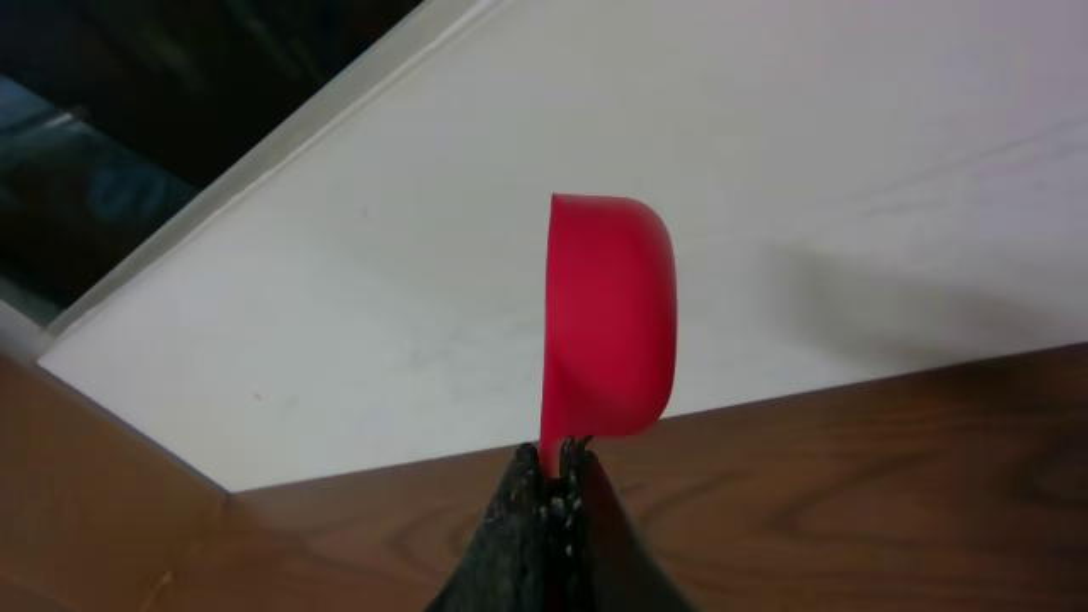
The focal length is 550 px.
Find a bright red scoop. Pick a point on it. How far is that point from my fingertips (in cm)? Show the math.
Where the fingertips would meet: at (537, 505), depth ≈ 9.5 cm
Bright red scoop: at (609, 337), depth ≈ 9.7 cm
Forward = object depth − fingertip depth = 9.7 − 9.5 = 0.2 cm
Right of the fingertips ≈ 1.3 cm
Down from the fingertips ≈ -2.9 cm
Distance = √(forward² + right² + down²) = √(0.2² + 1.3² + (-2.9)²) = 3.2 cm
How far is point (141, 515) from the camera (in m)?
0.847
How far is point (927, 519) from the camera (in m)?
0.321
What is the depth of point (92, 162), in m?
0.683
